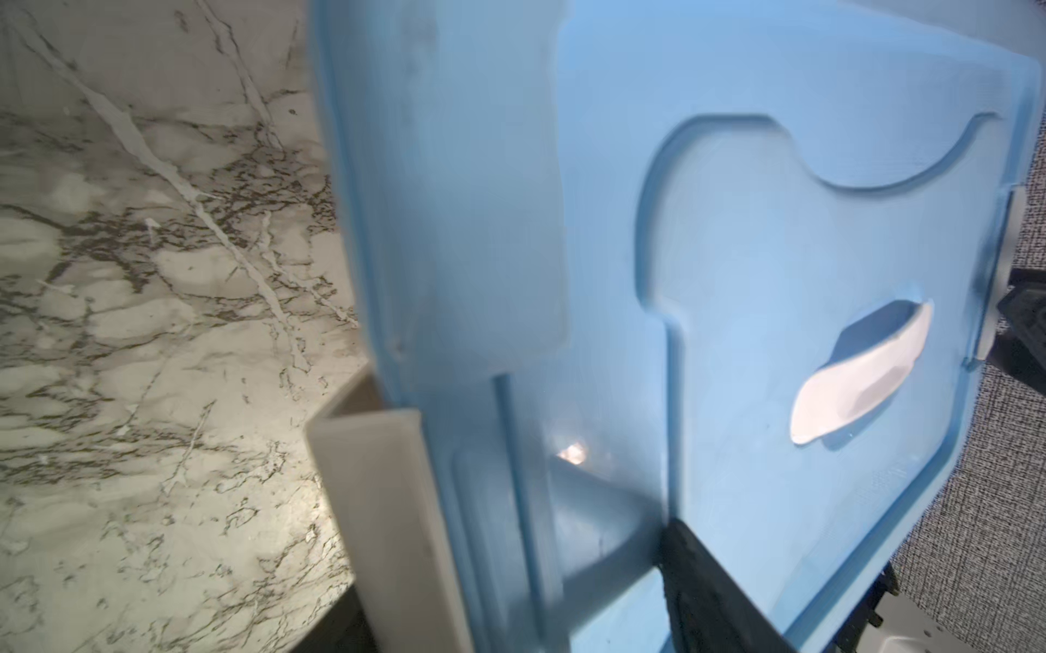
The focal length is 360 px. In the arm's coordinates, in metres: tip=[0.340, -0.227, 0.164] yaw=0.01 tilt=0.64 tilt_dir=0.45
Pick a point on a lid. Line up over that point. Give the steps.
Lid: at (673, 207)
Where the gripper would land: (535, 546)
Offset right in the picture ≈ 0.015 m
Offset up in the picture ≈ 0.077 m
Picture right, in the arm's axes = (cos(yaw), sin(yaw)) = (cos(0.01), sin(0.01)) = (1.000, 0.010)
Picture up, in the arm's axes = (-sin(yaw), cos(yaw)) = (-0.010, 1.000)
Move = offset right * picture right + offset up * picture up = 0.015 * (1.000, 0.010) + 0.077 * (-0.010, 1.000) = (0.014, 0.077) m
New position = tip + move = (0.340, -0.227) + (0.014, 0.077) = (0.354, -0.150) m
Distance to move = sqrt(0.014^2 + 0.077^2) = 0.078 m
Lined up before moving (within 0.02 m)? 0.078 >= 0.02, so no
